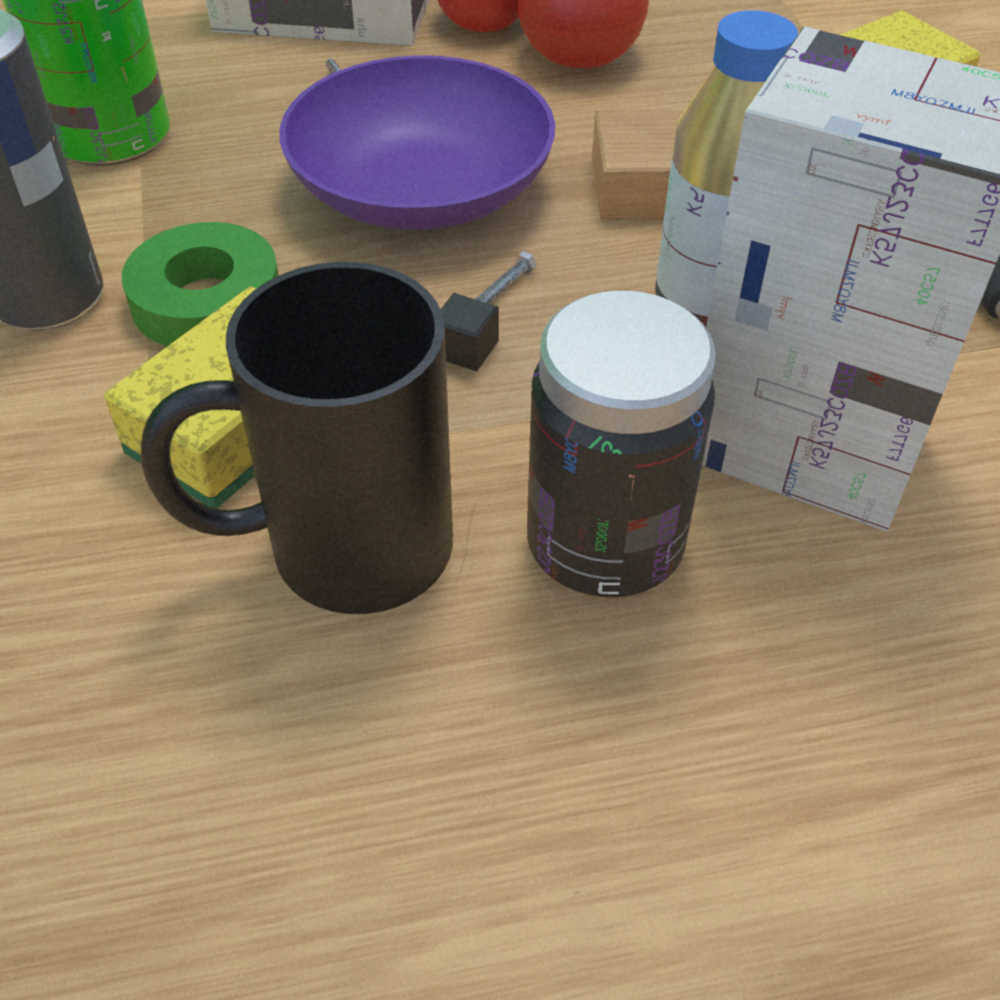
Say whether the bowl @ <417, 140> is located less than 84 cm from the camera that shot this. Write 1 for yes and 0 for no.
Answer:
1
Can you tell if the jar @ <617, 441> is more than 71 cm away from the camera? Write 1 for yes and 0 for no.
Answer:
0
In this photo, does the box @ <850, 268> lie less than 19 cm from the point the shot was taken from? Write 1 for yes and 0 for no.
Answer:
0
How far back from the lens is pixel <463, 123>?
Answer:
Close to 64.0 cm.
I need the actual distance from the bowl @ <417, 140> to the box @ <850, 268>, not the on-screen one.
Answer:
I get 32.0 cm.
How much more depth does pixel <519, 108> have than pixel <674, 479>?
Answer:
22.8 cm, approximately.
So is pixel <127, 324> further from the camera than 88 cm, would you say? Write 1 for yes and 0 for no.
Answer:
0
